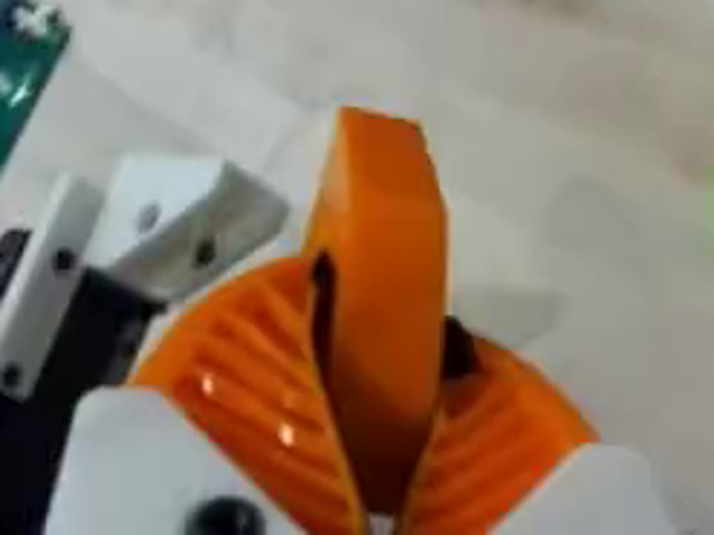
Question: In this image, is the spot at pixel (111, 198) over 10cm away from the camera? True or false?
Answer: True.

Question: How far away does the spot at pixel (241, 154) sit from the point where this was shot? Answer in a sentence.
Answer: It's 59.2cm away.

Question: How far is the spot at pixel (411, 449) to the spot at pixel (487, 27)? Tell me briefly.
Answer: About 35.1cm apart.

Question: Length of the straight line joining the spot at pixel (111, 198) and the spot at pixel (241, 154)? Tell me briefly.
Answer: 25.7cm or so.

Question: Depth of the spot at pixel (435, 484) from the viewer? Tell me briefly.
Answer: 16.2cm or so.

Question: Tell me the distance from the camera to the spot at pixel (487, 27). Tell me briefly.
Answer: Roughly 48.9cm from the viewpoint.

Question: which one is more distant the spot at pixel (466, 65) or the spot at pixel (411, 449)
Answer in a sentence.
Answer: The spot at pixel (466, 65) is deeper.

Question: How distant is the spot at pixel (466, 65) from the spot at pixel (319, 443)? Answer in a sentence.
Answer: The distance is about 35.6cm.

